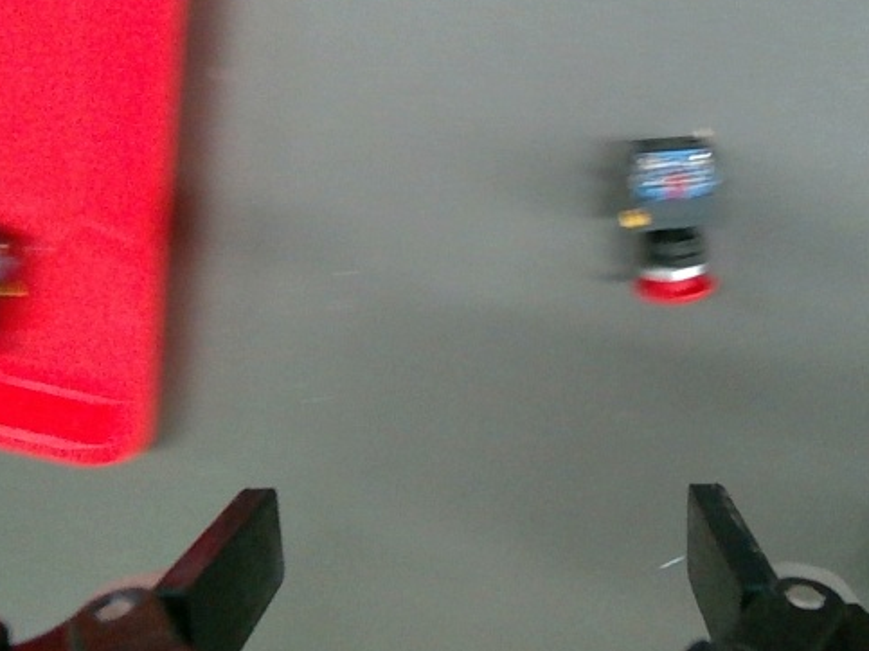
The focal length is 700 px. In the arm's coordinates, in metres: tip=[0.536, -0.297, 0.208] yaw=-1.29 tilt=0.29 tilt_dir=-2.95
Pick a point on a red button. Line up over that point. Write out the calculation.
Red button: at (670, 214)
Spot straight below the gripper: (520, 235)
Error right in the picture: about 0.072 m
Error up in the picture: about 0.019 m
Picture right, in the arm's axes = (cos(yaw), sin(yaw)) = (cos(-1.29), sin(-1.29)) = (0.277, -0.961)
Picture up, in the arm's axes = (-sin(yaw), cos(yaw)) = (0.961, 0.277)
Move = error right * picture right + error up * picture up = 0.072 * (0.277, -0.961) + 0.019 * (0.961, 0.277) = (0.038, -0.064) m
New position = tip + move = (0.536, -0.297) + (0.038, -0.064) = (0.574, -0.361) m
Distance to move = sqrt(0.038^2 + (-0.064)^2) = 0.074 m
Lined up to begin with (within 0.02 m)? 0.074 >= 0.02, so no
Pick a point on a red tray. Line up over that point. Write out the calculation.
Red tray: at (58, 135)
Spot straight below the gripper: (520, 235)
Error right in the picture: about -0.232 m
Error up in the picture: about 0.058 m
Picture right, in the arm's axes = (cos(yaw), sin(yaw)) = (cos(-1.29), sin(-1.29)) = (0.277, -0.961)
Picture up, in the arm's axes = (-sin(yaw), cos(yaw)) = (0.961, 0.277)
Move = error right * picture right + error up * picture up = -0.232 * (0.277, -0.961) + 0.058 * (0.961, 0.277) = (-0.009, 0.239) m
New position = tip + move = (0.536, -0.297) + (-0.009, 0.239) = (0.527, -0.058) m
Distance to move = sqrt((-0.009)^2 + 0.239^2) = 0.239 m
Lined up to begin with (within 0.02 m)? 0.239 >= 0.02, so no
